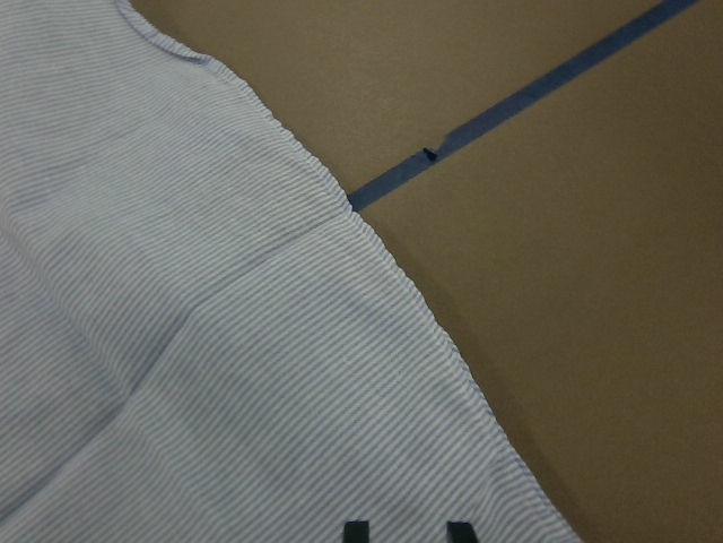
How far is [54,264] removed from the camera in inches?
8.31

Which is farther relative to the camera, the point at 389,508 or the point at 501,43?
the point at 501,43

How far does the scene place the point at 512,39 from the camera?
0.850 ft

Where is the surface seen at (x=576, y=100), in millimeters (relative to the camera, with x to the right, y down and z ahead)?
(99, -78, 241)

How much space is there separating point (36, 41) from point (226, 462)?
8.83 inches

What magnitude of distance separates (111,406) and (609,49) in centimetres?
27.1

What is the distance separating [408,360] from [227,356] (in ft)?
0.220

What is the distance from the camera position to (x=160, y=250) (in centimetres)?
20.9

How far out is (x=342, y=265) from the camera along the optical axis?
212mm

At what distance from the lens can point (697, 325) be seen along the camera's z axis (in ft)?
0.651

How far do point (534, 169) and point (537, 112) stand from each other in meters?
0.030

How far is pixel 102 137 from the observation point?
0.245 meters

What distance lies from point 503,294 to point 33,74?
0.241 meters

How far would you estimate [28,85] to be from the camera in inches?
9.65

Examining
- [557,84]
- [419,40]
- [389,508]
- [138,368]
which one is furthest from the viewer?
[419,40]

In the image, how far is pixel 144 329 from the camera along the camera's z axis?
0.657ft

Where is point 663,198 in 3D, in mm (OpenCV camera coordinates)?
(126, -30, 219)

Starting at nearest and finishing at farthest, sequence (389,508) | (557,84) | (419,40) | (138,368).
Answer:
(389,508) < (138,368) < (557,84) < (419,40)

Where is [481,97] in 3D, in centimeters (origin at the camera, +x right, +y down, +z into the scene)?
(5.7, -8.2, 24.8)

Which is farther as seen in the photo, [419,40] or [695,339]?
[419,40]

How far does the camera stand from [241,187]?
0.229 meters

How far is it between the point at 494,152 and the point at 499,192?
0.021 meters

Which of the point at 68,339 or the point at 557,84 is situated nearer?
the point at 68,339
